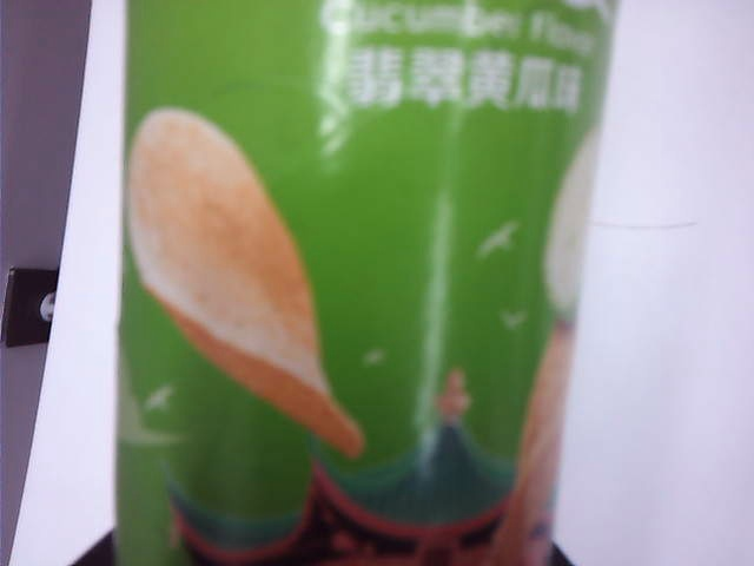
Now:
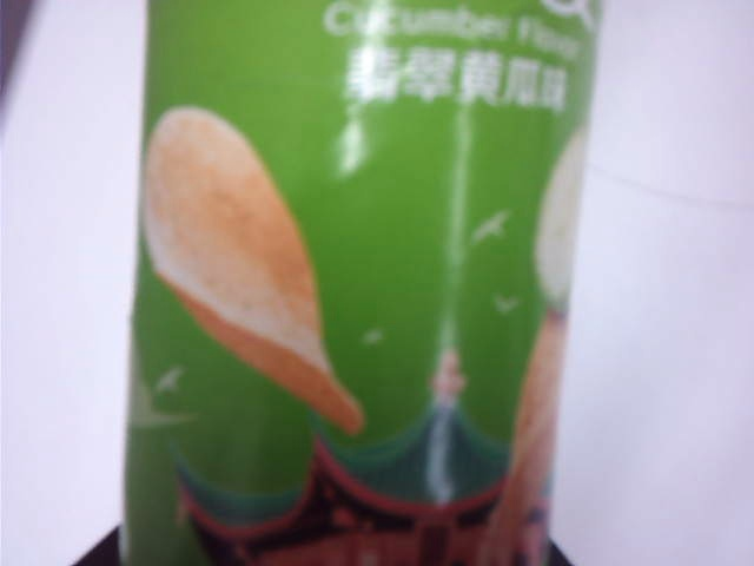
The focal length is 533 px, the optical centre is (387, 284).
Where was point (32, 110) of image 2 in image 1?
[86, 245]
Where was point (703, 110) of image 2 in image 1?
[630, 148]
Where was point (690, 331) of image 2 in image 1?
[656, 343]
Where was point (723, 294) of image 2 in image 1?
[679, 305]
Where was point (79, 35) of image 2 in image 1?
[113, 180]
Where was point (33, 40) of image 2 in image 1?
[78, 189]
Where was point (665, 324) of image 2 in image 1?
[631, 341]
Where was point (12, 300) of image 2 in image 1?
[92, 402]
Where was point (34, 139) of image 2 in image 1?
[91, 269]
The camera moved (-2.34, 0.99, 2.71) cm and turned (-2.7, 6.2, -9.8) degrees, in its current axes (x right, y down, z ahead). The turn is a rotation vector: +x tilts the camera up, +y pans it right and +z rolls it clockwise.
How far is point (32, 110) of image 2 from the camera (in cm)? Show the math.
Match in image 1: (86, 245)
Lens distortion: small
With the camera's turn undone = (86, 245) rotated by (2.7, -6.2, 9.8) degrees = (17, 156)
Shift in y = 156 - 110 = 46 px
Pixels from centre = 156 - 284 = -128 px
Depth = (focal length × move down - pixels from centre × move ahead) / shift = (533 × 0.99 - (-128) × 2.71) / 46 = (527.67 - (-346.88)) / 46 = 874.55 / 46 = 19.0 cm
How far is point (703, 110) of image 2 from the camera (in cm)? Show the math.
Match in image 1: (630, 148)
Lens distortion: small
With the camera's turn undone = (630, 148) rotated by (2.7, -6.2, 9.8) degrees = (587, 165)
Shift in x = 587 - 703 = -116 px
Pixels from centre = 587 - 387 = 200 px
Depth = (focal length × move right - pixels from centre × move ahead) / shift = (533 × (-2.34) - 200 × 2.71) / (-116) = (-1247.22 - 542) / (-116) = -1789.22 / (-116) = 15.4 cm
